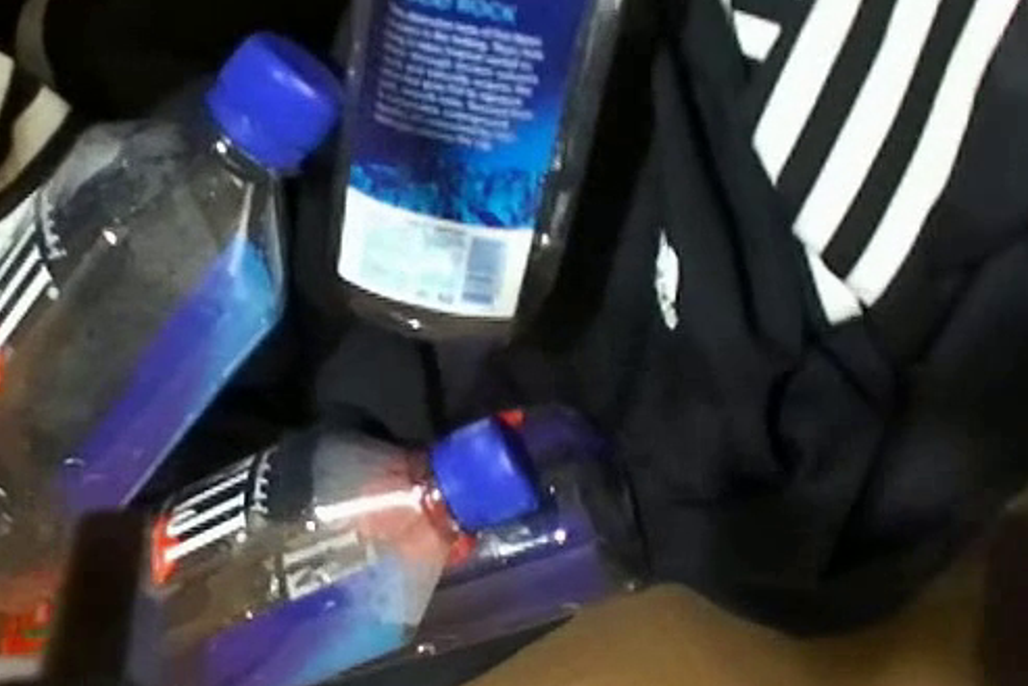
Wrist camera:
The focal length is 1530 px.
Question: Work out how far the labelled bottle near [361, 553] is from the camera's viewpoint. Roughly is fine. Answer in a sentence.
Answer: From where the picture was taken, the labelled bottle near [361, 553] is about 45 centimeters away.

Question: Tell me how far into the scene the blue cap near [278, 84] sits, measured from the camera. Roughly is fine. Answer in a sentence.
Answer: Measured from the camera, the blue cap near [278, 84] is 37 centimeters away.

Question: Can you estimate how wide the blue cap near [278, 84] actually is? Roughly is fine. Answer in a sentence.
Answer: The blue cap near [278, 84] measures 3 centimeters across.

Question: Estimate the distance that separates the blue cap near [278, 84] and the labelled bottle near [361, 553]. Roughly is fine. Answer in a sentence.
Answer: Taking depth into account, the blue cap near [278, 84] and the labelled bottle near [361, 553] are 14 centimeters apart.

